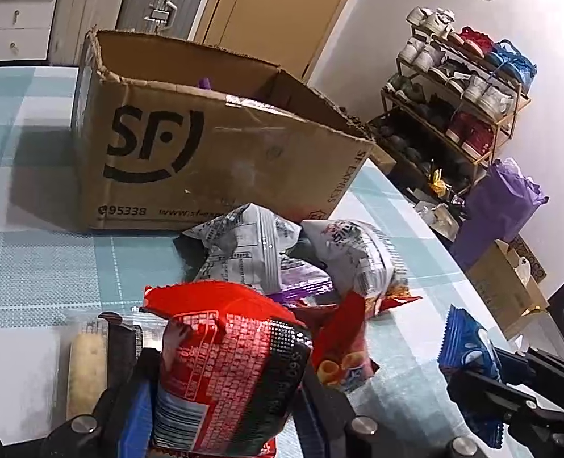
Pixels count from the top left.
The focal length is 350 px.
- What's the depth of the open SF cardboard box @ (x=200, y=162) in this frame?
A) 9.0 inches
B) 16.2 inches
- A
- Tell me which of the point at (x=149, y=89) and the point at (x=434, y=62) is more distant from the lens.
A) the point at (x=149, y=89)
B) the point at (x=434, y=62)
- B
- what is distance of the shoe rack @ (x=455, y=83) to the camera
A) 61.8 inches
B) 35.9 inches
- A
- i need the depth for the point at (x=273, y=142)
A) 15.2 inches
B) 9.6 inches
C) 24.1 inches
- B
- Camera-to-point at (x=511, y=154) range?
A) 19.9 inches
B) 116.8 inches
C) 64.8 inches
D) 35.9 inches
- C
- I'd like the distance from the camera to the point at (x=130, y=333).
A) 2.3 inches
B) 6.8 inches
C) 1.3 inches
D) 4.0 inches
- B
